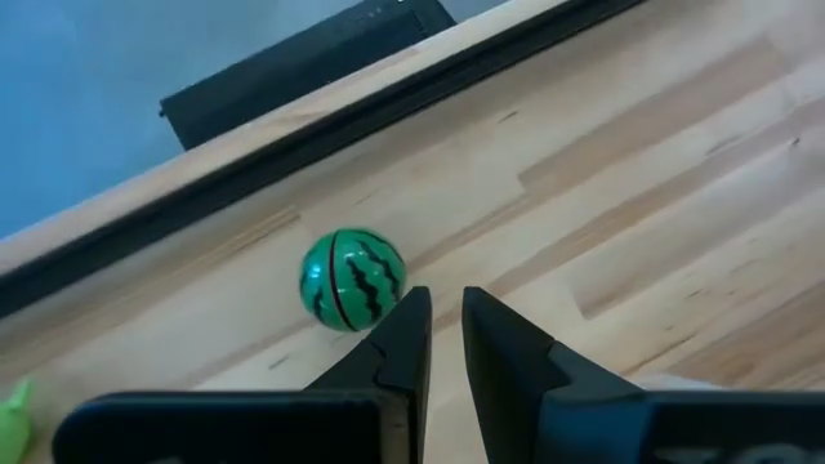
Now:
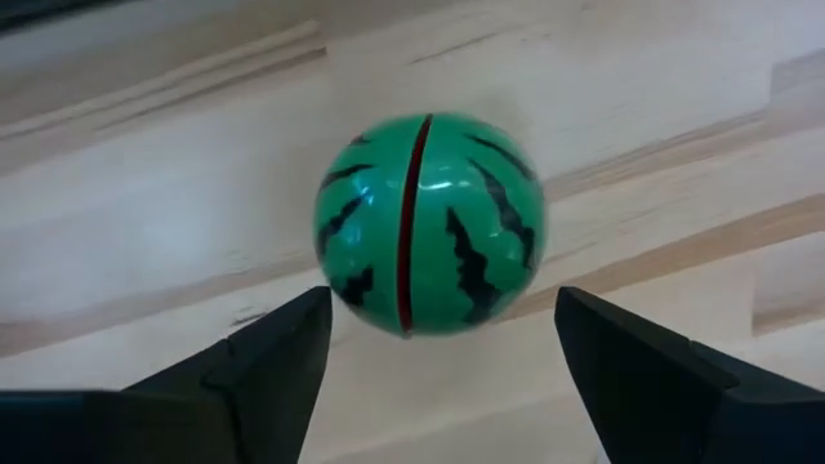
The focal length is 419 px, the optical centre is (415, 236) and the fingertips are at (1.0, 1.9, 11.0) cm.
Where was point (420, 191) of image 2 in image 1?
[335, 261]
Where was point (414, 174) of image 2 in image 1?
[332, 255]
